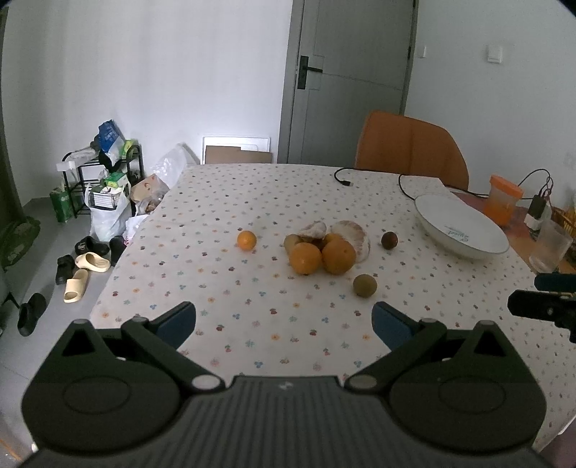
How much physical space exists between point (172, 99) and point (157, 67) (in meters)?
0.266

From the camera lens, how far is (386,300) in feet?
0.943

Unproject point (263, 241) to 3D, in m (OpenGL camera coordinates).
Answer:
(-0.032, 0.000, -0.365)

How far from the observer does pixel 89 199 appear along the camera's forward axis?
134.6cm

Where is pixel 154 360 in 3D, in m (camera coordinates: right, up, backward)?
(-0.040, -0.036, -0.067)

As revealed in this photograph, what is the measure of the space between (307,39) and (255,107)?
1.910 feet

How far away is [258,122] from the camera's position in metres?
1.651

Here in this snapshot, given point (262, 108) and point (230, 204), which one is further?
point (262, 108)

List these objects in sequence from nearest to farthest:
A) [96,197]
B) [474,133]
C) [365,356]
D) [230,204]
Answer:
1. [365,356]
2. [230,204]
3. [474,133]
4. [96,197]

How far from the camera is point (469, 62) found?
916 mm

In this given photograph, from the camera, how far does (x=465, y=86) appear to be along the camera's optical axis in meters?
1.002

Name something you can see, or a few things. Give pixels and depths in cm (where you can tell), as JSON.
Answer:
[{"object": "cluttered rack", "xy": [101, 173], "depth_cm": 150.7}, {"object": "white bowl", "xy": [461, 225], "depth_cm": 45.6}, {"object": "glass", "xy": [553, 247]}, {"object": "small orange", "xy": [247, 239], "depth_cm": 33.4}, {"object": "green-brown round fruit", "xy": [364, 285], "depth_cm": 28.4}, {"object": "dark red fruit", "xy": [390, 239], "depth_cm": 36.5}]

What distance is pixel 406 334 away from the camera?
0.097 metres

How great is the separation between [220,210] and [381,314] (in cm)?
34.8

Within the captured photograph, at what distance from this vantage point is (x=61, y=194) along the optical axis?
142.7 centimetres

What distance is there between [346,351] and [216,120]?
5.667 feet

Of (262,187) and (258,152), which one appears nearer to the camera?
(262,187)

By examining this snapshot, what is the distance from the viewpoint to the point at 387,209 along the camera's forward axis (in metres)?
0.489
